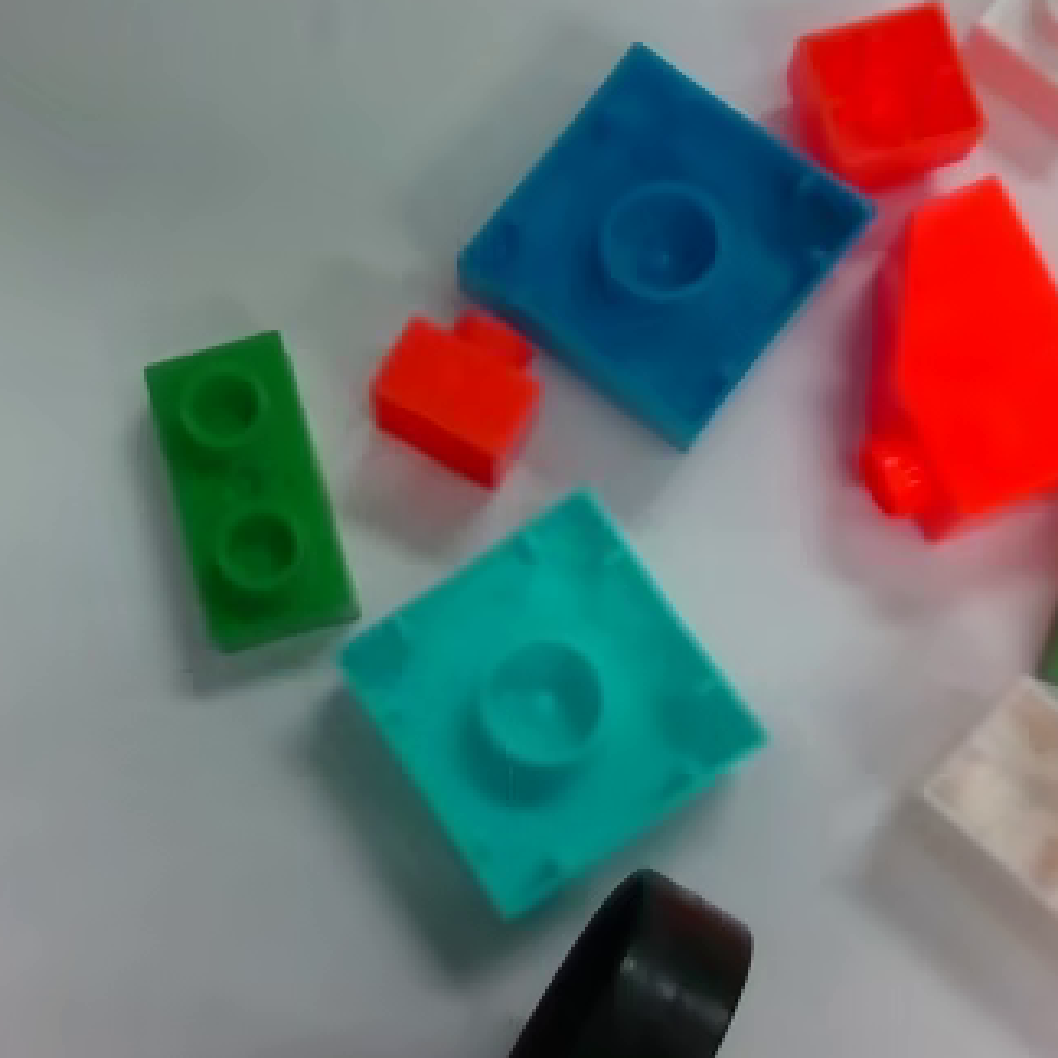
If a person has spotted the green block at (226,416), is looking leftward in the picture the right advice for finding the teal block at (540,693)?
No.
If a zoomed-in crop is centered on the teal block at (540,693) and I want it on the green block at (226,416) instead, which way do I slide the crop, right or left?
Left.
